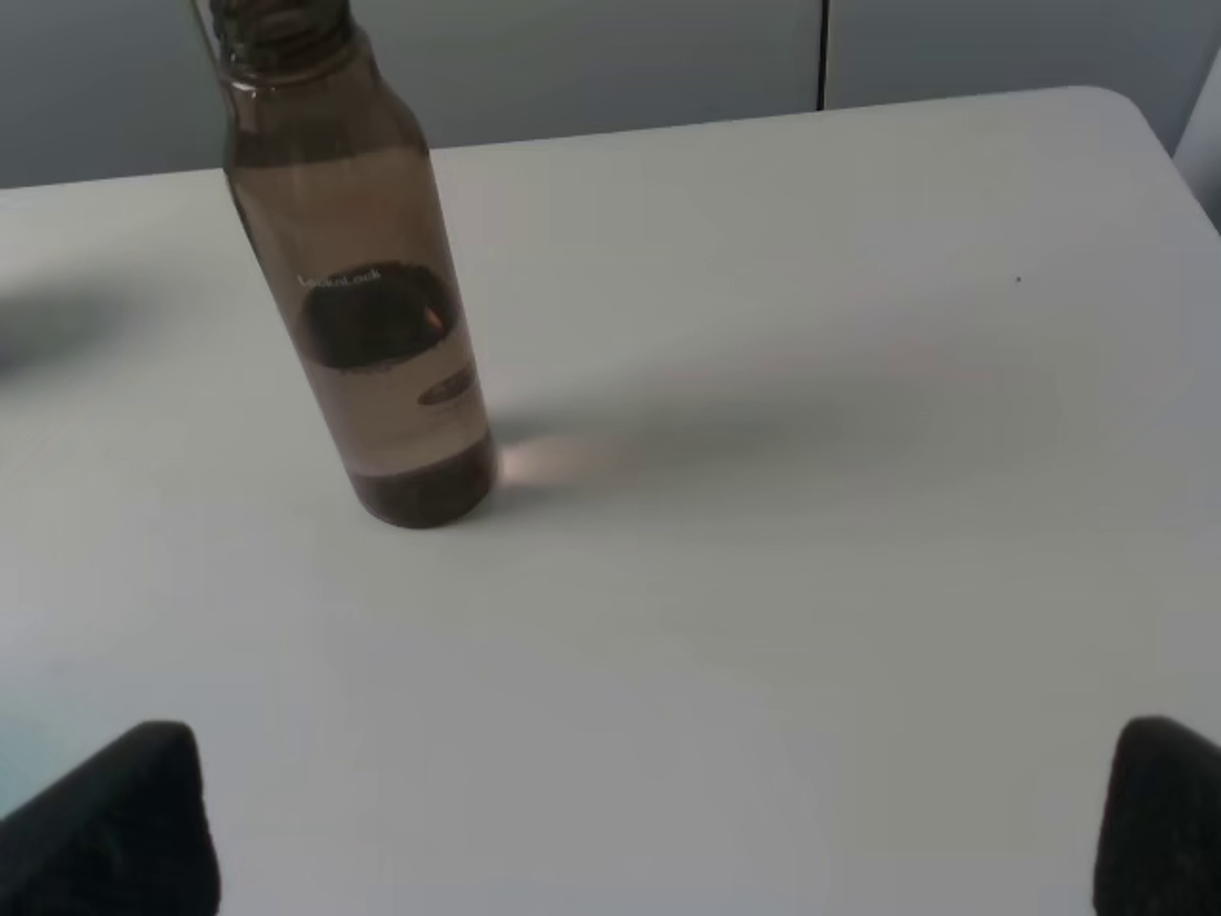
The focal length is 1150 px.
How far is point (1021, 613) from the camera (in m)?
0.428
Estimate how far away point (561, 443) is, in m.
0.504
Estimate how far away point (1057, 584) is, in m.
0.435
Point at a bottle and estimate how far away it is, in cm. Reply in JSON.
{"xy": [329, 166], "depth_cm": 35.4}
